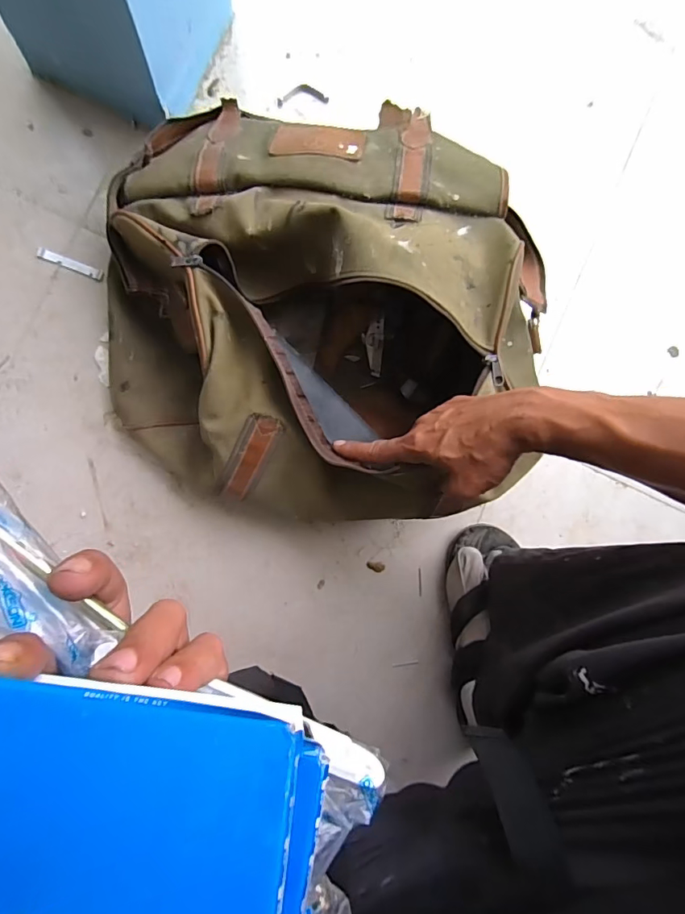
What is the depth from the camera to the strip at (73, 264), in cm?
55.3
